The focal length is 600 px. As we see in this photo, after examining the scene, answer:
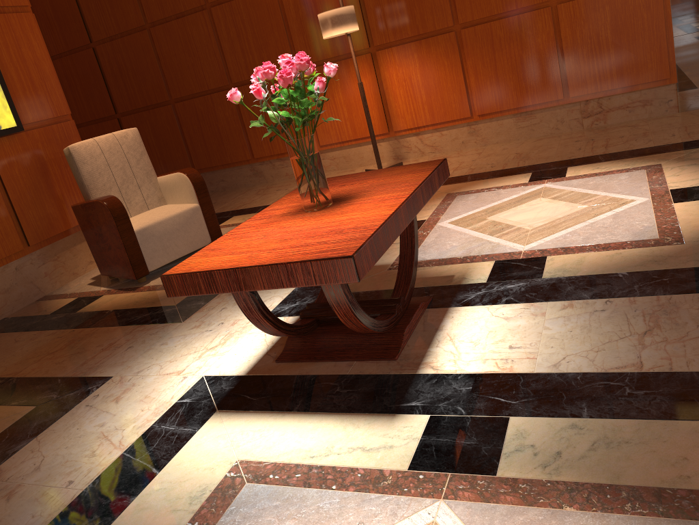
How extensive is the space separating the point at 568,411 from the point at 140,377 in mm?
1774

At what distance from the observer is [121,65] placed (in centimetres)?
668

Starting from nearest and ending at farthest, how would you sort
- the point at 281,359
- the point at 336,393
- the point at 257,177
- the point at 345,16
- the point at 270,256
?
the point at 270,256, the point at 336,393, the point at 281,359, the point at 345,16, the point at 257,177

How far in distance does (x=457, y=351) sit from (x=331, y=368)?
47 cm

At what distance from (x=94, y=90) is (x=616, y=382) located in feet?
22.0

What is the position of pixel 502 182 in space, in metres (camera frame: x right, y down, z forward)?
(1.05, -0.38, 4.16)

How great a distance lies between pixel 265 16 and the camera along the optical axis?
5.85 m

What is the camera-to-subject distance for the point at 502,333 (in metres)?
2.19

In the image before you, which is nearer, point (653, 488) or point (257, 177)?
point (653, 488)

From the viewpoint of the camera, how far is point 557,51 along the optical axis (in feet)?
16.5

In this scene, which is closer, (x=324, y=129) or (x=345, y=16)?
(x=345, y=16)

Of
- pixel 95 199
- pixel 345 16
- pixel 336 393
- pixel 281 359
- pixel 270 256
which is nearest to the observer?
pixel 270 256

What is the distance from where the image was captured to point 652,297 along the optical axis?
7.11ft

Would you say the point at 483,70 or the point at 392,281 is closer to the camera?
the point at 392,281

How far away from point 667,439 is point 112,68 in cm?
670

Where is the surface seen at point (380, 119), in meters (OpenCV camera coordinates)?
(0.30, -1.14, 5.79)

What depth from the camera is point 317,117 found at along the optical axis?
91.7 inches

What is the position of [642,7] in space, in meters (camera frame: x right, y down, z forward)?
(2.27, -1.78, 4.67)

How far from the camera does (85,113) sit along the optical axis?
711 cm

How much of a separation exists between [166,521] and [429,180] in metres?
1.52

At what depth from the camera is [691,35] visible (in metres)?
4.65

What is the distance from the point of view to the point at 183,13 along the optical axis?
619 centimetres

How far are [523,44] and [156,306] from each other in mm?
3648
